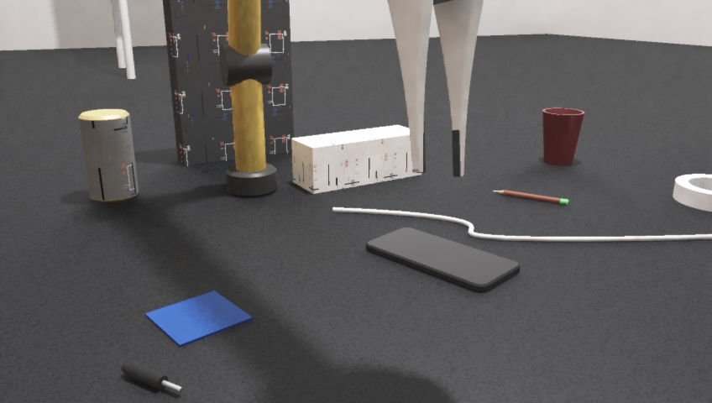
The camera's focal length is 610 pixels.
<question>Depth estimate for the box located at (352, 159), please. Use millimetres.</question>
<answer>914 mm</answer>
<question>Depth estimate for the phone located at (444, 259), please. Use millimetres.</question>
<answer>655 mm</answer>
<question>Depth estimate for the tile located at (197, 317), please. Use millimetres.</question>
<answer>548 mm</answer>
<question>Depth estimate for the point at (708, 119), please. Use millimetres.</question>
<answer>1438 mm</answer>
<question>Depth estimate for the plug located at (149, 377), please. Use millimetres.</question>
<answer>450 mm</answer>
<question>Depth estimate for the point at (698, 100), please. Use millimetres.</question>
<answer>1705 mm</answer>
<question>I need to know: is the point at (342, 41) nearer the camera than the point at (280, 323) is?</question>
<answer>Nope</answer>
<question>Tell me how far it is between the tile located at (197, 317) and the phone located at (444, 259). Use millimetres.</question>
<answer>263 mm</answer>
